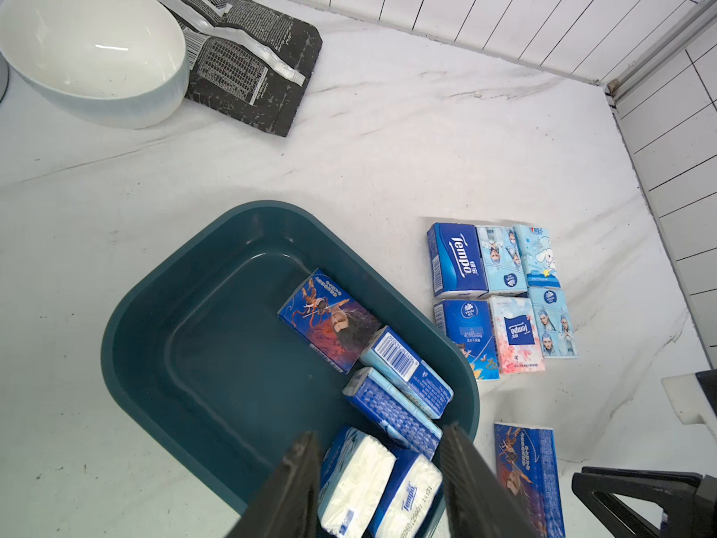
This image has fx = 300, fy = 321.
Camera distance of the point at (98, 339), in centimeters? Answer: 23.5 cm
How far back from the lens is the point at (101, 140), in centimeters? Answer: 27.8 cm
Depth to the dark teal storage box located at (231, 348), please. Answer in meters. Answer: 0.253 m
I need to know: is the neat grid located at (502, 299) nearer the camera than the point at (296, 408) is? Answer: nope
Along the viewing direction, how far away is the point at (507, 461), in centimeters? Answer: 27.3 cm
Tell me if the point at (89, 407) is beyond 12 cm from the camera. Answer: yep
